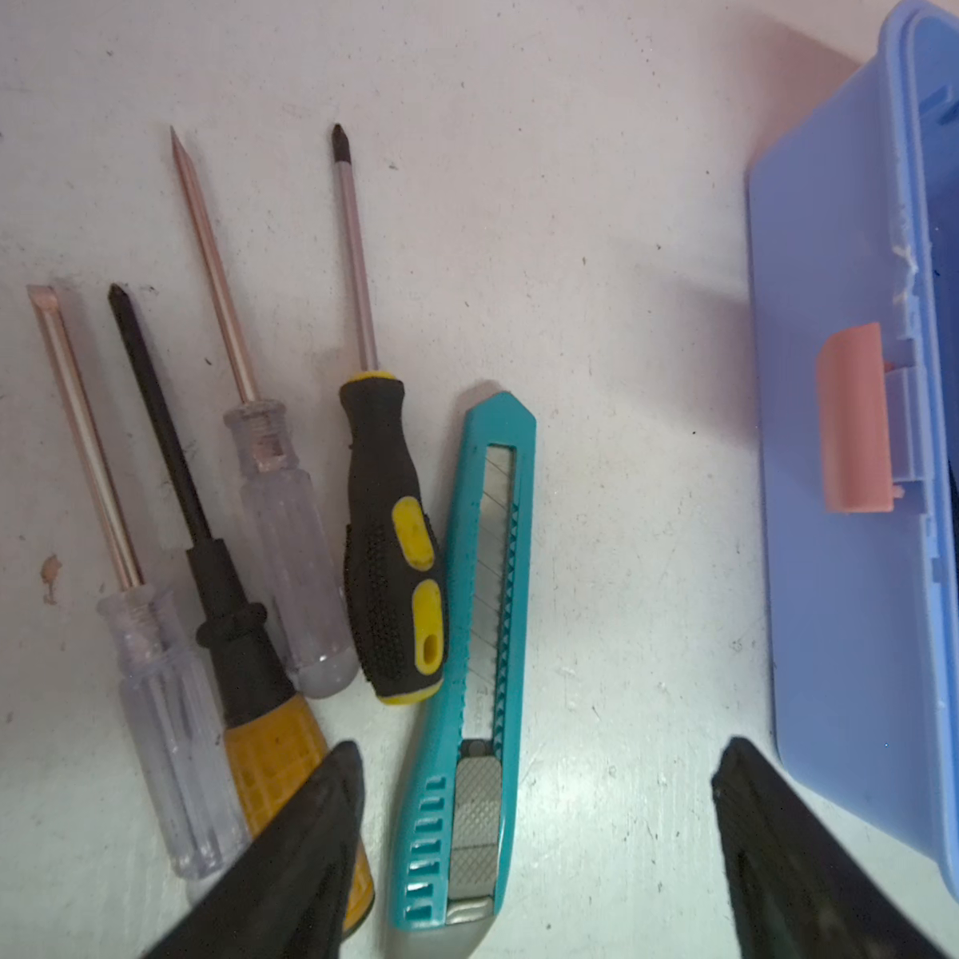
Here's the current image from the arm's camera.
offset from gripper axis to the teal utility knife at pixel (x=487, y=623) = Left 1 inch, down 1 inch.
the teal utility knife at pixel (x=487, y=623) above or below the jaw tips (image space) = Above.
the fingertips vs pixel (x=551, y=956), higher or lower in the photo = Higher.
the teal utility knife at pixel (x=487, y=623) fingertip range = 3 inches.
